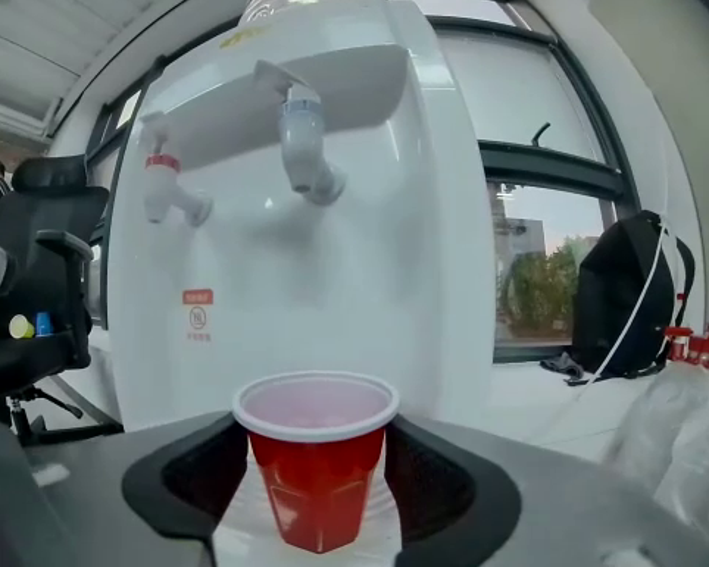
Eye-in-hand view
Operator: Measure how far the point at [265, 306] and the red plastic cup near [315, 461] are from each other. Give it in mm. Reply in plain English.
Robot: The point at [265, 306] and the red plastic cup near [315, 461] are 108 millimetres apart.
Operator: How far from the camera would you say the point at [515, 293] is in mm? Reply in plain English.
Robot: The distance from the camera to the point at [515, 293] is 694 millimetres.
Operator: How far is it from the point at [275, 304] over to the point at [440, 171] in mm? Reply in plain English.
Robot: Between the point at [275, 304] and the point at [440, 171], the distance is 130 millimetres.
